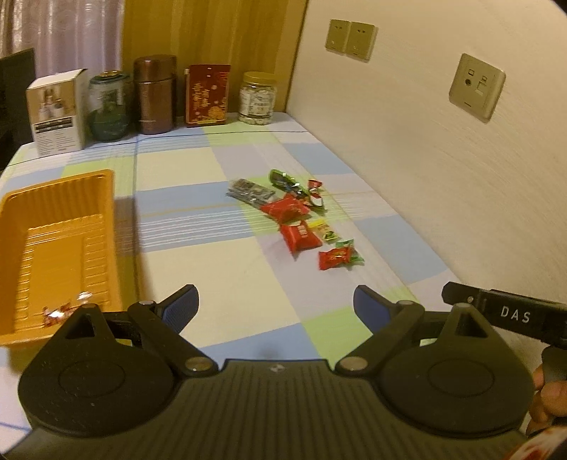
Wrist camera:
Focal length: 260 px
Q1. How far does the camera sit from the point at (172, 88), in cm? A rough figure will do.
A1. 55

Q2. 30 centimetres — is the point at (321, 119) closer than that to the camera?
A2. nope

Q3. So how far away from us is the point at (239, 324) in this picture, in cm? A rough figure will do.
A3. 28

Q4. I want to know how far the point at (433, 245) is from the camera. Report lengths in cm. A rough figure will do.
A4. 43

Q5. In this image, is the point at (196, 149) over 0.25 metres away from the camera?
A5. yep

